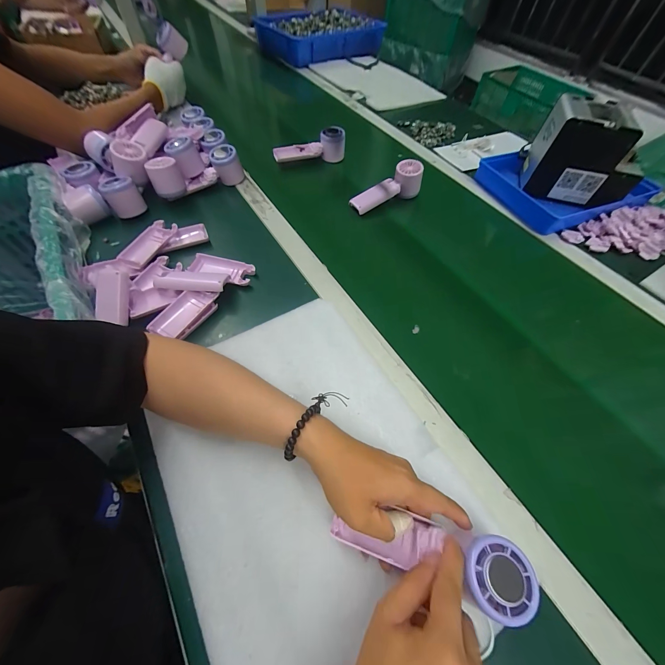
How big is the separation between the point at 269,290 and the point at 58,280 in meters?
0.267

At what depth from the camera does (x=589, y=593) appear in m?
0.273

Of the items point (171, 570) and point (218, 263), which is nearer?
point (171, 570)

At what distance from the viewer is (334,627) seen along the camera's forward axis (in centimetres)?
25.0

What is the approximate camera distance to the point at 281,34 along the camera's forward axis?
3.393 ft

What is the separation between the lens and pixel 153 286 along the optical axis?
424mm

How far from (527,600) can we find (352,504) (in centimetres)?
14.9

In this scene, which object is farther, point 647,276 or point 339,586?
point 647,276

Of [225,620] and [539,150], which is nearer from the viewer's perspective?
[225,620]

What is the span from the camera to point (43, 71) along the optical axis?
2.586ft

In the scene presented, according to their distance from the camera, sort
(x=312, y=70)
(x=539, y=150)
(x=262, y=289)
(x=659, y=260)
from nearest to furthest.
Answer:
(x=262, y=289) < (x=659, y=260) < (x=539, y=150) < (x=312, y=70)

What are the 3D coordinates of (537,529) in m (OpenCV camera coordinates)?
(0.215, 0.207, 0.299)

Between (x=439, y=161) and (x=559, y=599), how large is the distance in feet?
2.669

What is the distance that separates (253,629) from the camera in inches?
9.71

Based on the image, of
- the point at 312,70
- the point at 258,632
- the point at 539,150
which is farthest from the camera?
the point at 312,70

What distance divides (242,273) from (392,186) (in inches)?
14.02

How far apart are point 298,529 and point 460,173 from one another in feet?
2.568

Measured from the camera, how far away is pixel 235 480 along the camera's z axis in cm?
30.6

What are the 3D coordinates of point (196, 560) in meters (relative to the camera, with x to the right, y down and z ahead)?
(-0.128, 0.214, 0.268)

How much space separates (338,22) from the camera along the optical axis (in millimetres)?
1130

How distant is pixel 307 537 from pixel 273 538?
0.034m

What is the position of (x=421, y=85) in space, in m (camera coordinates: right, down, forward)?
(0.291, -0.807, 0.930)

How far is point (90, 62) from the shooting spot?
795 millimetres
